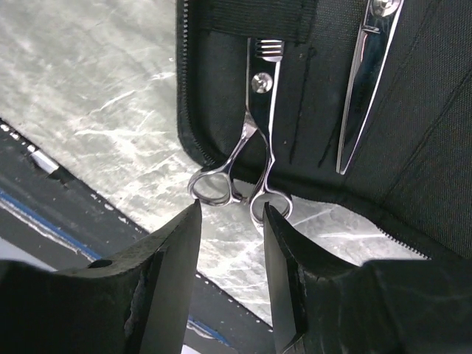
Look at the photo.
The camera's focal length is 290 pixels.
Prompt: What depth would a depth sensor at the camera report for the black strap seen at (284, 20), in mm?
Response: approx. 106 mm

Prompt: how far left or right do the fingers have to go to be in line with the black case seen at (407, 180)
(in mm)
Response: 89 mm right

Prompt: how much left or right till im lined up with the black strap
(in mm)
Response: 21 mm right

Prompt: How far forward along the approach axis does the black case sit relative to the gripper's fingertips, in mm?
Response: approx. 10 mm

